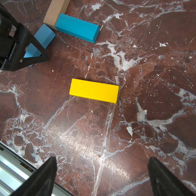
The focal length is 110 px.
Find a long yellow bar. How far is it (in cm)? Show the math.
Location: (94, 90)
Edges: (70, 86), (118, 94)
Size in pixels = √((118 - 70)² + (94 - 86)²) = 49 px
True size ≈ 9.1 cm
Distance from the camera = focal length × true size / size in pixels = 110 × 9.1 / 49 = 20.4 cm
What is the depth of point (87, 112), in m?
0.217
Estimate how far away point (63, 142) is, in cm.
21.9
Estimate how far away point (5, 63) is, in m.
0.162
